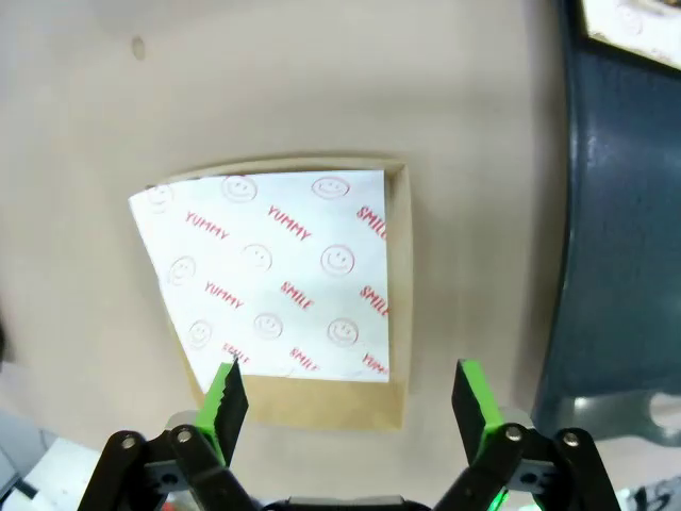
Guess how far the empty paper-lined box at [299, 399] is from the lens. Estimated at 0.230 m.
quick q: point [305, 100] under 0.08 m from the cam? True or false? false
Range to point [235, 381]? I'd estimate 0.139 m.
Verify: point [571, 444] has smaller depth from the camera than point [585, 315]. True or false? true
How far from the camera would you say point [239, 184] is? About 0.181 m from the camera.
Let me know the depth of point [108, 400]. That's 0.290 m.
